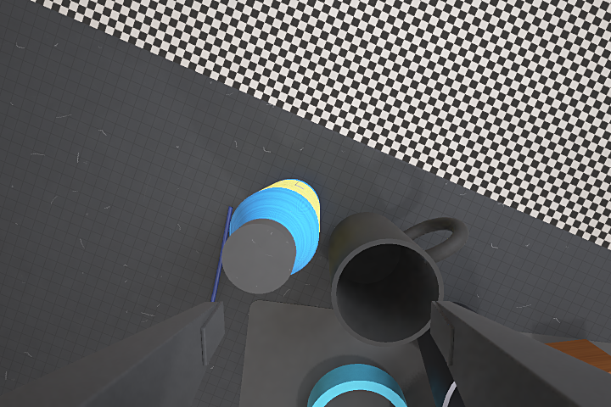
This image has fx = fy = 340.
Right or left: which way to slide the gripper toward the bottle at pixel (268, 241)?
Left.

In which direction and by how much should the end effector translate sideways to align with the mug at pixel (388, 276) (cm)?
5.4 cm right.

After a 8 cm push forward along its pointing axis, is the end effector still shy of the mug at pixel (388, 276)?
Yes.

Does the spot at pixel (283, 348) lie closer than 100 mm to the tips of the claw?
No.

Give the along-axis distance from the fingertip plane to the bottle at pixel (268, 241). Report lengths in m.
0.032 m.

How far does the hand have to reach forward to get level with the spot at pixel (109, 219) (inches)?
7.3 in.

